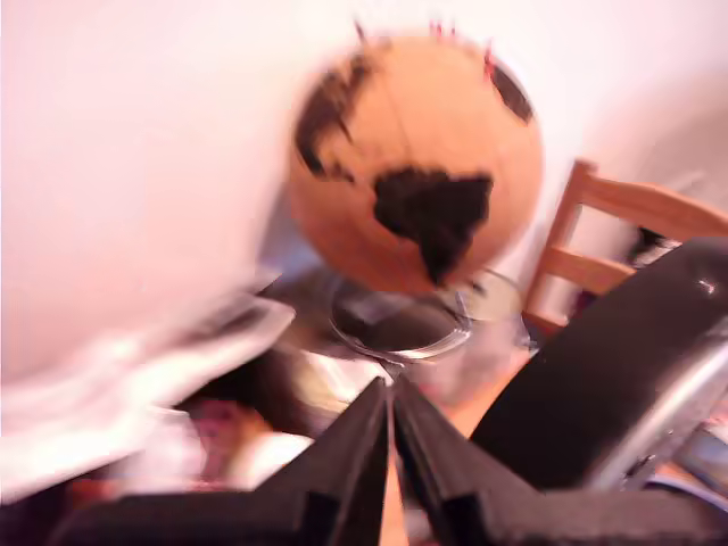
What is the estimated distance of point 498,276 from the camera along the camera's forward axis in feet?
2.253

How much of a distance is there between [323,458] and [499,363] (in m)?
0.588

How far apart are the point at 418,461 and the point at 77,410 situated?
16.41 inches

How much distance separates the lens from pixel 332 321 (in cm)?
62.2

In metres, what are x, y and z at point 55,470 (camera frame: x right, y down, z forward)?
(-0.225, 0.144, 0.372)

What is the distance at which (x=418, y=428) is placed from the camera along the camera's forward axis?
0.100 metres

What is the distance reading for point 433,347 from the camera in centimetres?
58.1

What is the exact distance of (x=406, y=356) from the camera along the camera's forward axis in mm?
571

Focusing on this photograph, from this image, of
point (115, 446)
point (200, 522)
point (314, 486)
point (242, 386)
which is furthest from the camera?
point (242, 386)

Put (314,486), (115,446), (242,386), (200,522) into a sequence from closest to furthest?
(200,522)
(314,486)
(115,446)
(242,386)

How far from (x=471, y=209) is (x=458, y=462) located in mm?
360

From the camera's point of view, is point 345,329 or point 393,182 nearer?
point 393,182

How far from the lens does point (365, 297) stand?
657mm

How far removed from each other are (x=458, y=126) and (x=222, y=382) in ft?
1.160

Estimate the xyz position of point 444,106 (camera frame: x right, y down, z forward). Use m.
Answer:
(0.060, -0.129, 0.405)

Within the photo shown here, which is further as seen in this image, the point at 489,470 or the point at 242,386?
the point at 242,386

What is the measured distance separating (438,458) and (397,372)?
473mm

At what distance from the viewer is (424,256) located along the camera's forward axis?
0.453 meters

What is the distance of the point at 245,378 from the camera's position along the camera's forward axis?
0.563 m

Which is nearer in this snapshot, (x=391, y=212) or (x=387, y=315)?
(x=391, y=212)

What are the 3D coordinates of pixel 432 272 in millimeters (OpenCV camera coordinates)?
(59, 1, 466)

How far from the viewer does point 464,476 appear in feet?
0.270

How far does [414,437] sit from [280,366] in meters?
0.478
